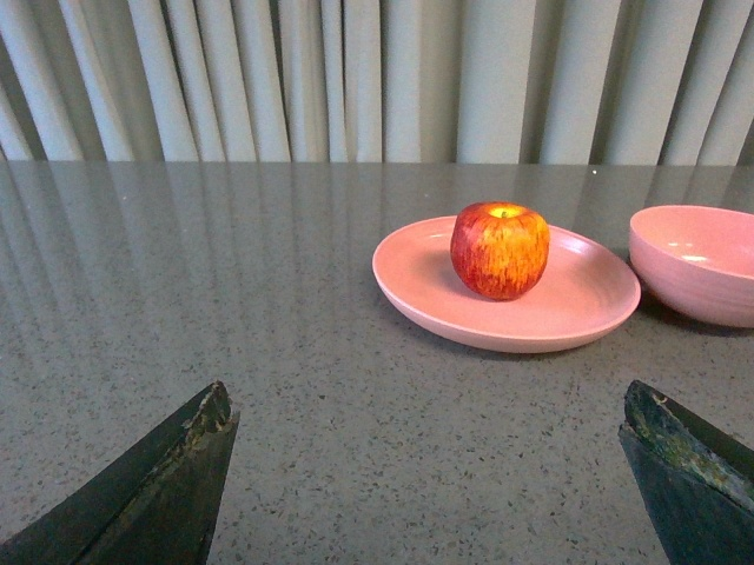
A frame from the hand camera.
Trimming one side off the image so that the part of the pink bowl at pixel 681,273 is cut out, which side goes, the right or left?
A. left B. right
=> B.
From the camera's view, if a tape measure were pulled out from the gripper to reach the apple at pixel 501,238, which way would it extend, left or right?
A. left B. right
=> B.
